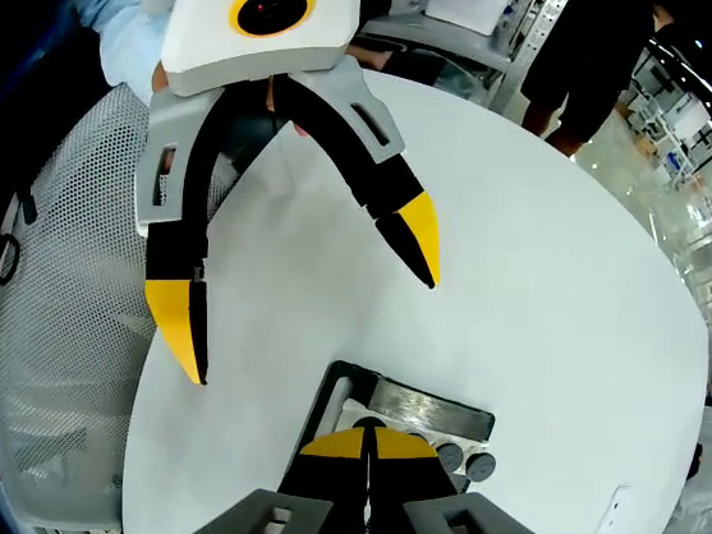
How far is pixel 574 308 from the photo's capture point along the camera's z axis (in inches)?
8.40

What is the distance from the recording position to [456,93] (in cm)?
93.9

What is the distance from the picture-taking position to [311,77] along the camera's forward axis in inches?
3.59

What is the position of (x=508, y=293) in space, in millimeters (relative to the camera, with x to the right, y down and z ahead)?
(136, 21, 214)

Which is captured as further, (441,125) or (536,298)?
(441,125)

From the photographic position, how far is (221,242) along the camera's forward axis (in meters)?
0.217

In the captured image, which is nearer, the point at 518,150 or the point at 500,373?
the point at 500,373

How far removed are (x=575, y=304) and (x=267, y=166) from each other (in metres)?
0.351

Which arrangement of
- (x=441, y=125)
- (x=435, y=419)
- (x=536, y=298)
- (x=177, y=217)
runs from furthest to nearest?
(x=441, y=125)
(x=536, y=298)
(x=435, y=419)
(x=177, y=217)

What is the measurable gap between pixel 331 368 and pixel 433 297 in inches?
3.84

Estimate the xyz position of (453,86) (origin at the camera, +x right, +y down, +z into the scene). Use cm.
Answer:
(41.9, -83.5, 96.6)

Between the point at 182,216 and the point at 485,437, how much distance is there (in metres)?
0.197

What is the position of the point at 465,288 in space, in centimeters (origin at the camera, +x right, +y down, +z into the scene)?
(9.2, 1.7, 21.4)

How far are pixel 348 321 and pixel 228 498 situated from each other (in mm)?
186

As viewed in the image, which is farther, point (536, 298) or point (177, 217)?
point (536, 298)

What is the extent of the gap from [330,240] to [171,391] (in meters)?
0.187

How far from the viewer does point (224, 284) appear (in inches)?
8.00

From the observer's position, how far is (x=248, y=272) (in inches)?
8.18

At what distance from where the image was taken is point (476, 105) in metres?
0.319

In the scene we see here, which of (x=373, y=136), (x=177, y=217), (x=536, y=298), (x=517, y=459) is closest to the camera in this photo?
(x=177, y=217)

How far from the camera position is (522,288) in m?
0.217

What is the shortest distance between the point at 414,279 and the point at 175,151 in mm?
186

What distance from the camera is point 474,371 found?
0.620 ft
